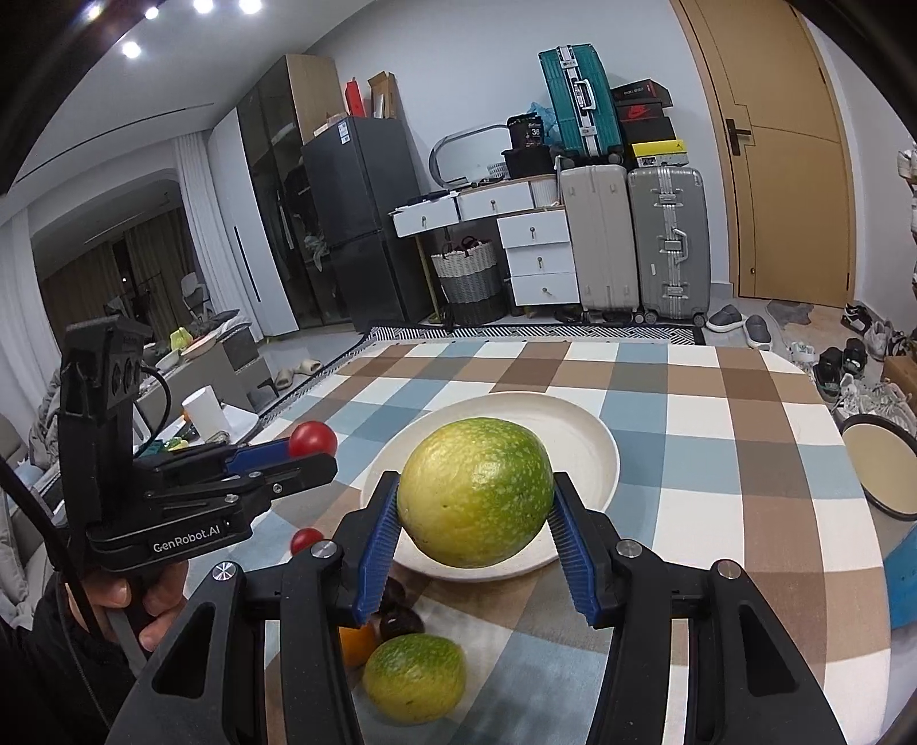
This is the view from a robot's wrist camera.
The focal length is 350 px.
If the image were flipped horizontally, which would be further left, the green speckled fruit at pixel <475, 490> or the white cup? The green speckled fruit
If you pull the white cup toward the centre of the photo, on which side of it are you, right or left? Right
